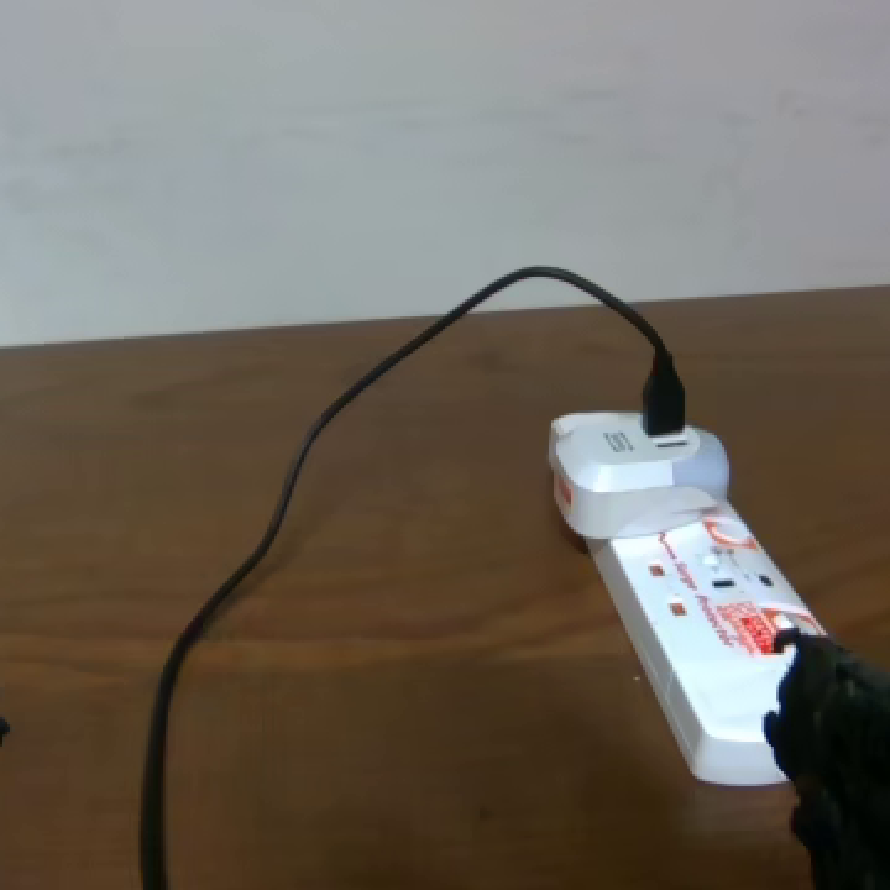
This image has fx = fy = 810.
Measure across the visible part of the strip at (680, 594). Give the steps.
Real span ~ 6.5 cm
Edges: (623, 623), (765, 552)
Span in pixels = sqrt((765 - 623)**2 + (623 - 552)**2) = 159 px
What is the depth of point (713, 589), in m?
0.307
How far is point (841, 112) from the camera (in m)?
0.557
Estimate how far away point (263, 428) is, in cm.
49.1
